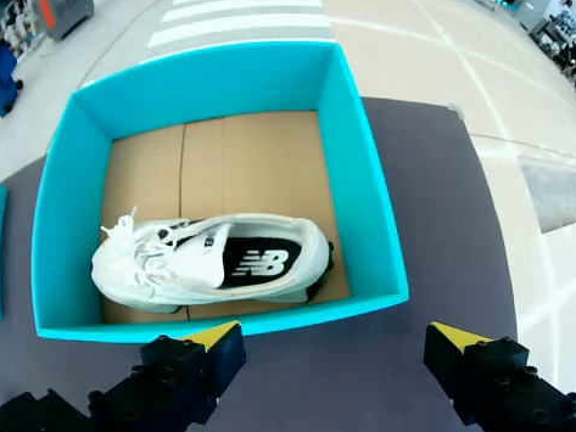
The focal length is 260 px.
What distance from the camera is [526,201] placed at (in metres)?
1.274

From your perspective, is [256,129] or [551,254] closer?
[256,129]

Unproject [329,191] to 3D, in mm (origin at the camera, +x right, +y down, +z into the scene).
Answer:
(56, -34, 347)

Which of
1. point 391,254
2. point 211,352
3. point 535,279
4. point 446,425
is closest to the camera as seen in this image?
point 211,352

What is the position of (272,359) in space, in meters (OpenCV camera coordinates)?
(-0.026, 0.175, 0.281)

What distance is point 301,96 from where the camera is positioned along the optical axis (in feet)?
1.151

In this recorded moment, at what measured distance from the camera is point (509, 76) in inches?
69.45

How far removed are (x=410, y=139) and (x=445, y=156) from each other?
7.3 cm

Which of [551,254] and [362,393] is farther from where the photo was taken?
[551,254]

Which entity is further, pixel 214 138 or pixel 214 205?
pixel 214 138

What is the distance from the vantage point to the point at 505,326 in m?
0.296

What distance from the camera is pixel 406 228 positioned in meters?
0.342

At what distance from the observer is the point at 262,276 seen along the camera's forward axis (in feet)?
0.866

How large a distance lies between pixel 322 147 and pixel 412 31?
2.374 metres

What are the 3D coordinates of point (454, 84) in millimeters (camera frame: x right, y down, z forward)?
(1264, -1101, 1537)

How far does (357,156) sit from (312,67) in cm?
15.1

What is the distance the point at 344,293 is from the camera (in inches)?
12.13

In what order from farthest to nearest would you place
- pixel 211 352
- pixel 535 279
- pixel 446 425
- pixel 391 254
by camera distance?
pixel 535 279 > pixel 446 425 > pixel 391 254 > pixel 211 352

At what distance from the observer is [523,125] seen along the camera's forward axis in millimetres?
1521

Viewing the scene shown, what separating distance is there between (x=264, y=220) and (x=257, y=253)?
0.049m

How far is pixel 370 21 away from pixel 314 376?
249.1 centimetres

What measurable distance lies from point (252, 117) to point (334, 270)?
25.6cm

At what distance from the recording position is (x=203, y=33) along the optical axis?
509mm
